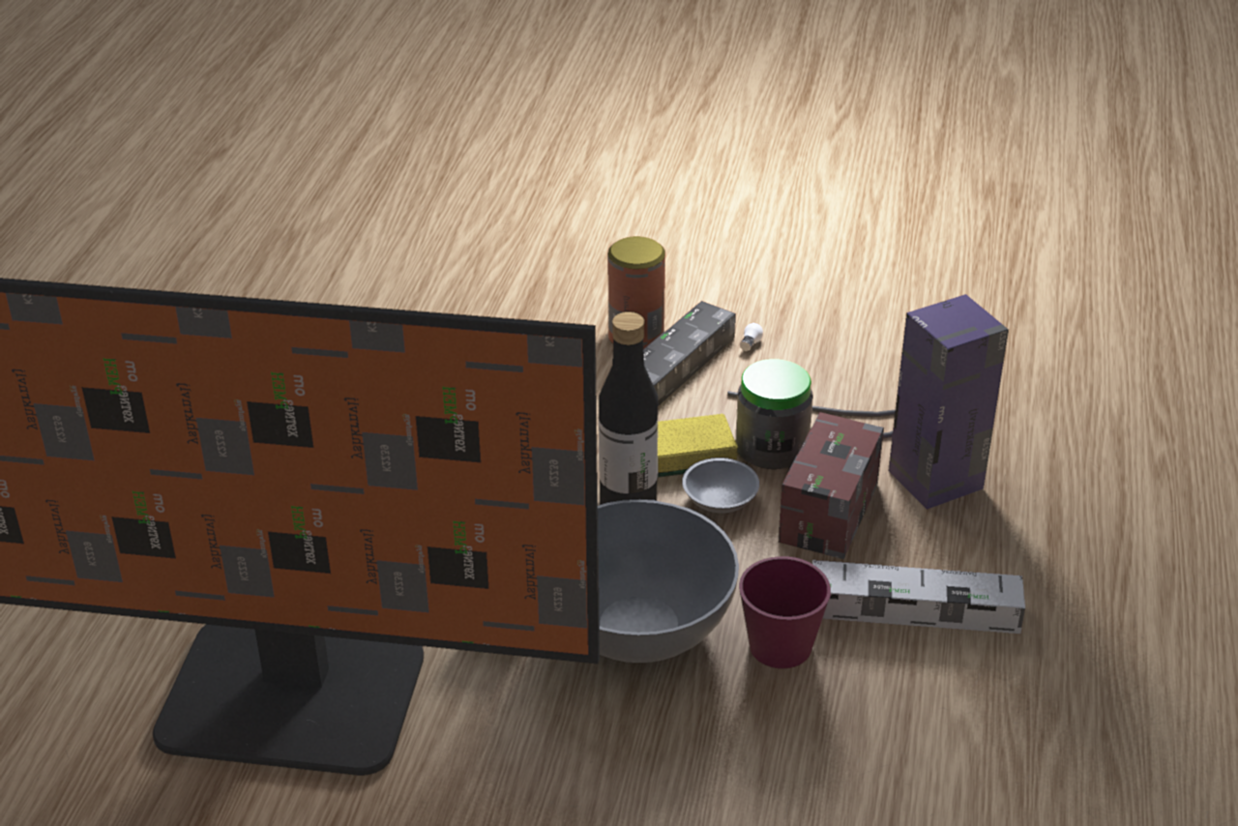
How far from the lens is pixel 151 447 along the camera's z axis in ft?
4.85

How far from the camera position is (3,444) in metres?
1.50

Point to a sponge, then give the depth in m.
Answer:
(692, 443), 1.896 m

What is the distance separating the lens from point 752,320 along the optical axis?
6.987ft

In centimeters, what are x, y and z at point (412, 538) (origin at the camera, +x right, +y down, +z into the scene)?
(-17.3, 10.5, 149.9)

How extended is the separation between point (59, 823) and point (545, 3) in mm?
1681

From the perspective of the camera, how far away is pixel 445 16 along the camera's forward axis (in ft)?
9.17

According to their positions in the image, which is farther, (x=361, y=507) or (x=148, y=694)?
(x=148, y=694)

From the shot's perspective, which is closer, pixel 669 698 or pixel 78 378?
pixel 78 378

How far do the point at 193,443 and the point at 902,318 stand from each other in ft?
3.17

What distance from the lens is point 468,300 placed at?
216.5cm

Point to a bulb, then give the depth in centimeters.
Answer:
(751,337), 207.2 centimeters

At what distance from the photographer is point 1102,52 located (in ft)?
8.82

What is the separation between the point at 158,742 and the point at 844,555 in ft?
2.24

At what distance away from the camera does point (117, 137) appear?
97.97 inches

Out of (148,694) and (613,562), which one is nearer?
(148,694)

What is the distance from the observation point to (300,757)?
5.170ft

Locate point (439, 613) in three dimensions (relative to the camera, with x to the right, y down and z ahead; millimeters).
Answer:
(-155, 174, 1548)

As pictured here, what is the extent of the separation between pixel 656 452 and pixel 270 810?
52.6 centimetres
